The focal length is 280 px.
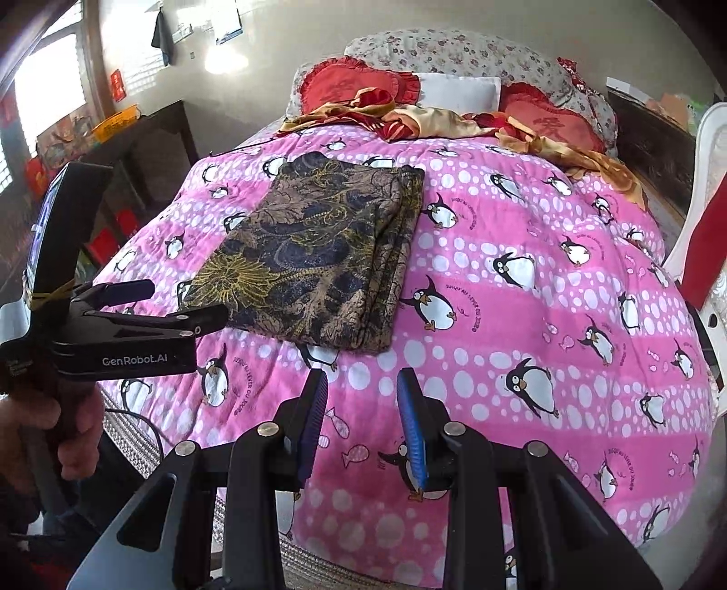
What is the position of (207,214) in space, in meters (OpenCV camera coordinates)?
(-0.258, -0.148, 0.390)

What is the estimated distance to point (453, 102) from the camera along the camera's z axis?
678mm

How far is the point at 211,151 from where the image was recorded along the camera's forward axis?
4.837ft

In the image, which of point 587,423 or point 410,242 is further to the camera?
point 410,242

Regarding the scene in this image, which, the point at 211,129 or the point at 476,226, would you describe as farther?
the point at 211,129

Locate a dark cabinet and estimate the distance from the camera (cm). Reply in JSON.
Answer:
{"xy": [171, 115], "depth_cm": 114.8}

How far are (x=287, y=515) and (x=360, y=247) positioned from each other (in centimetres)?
23.4

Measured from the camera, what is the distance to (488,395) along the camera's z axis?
19.2cm

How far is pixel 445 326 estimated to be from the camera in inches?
9.33

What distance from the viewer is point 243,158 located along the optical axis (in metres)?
0.465

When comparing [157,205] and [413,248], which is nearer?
[413,248]

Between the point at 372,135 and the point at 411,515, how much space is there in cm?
55.7

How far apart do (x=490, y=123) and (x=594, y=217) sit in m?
0.322

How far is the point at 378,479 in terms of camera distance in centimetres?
16.0

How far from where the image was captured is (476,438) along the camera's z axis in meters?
0.068

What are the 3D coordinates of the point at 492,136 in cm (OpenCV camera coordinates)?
(26.0, -34.2, 45.0)

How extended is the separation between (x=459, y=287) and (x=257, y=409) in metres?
0.213

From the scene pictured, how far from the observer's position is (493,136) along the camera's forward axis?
449 millimetres
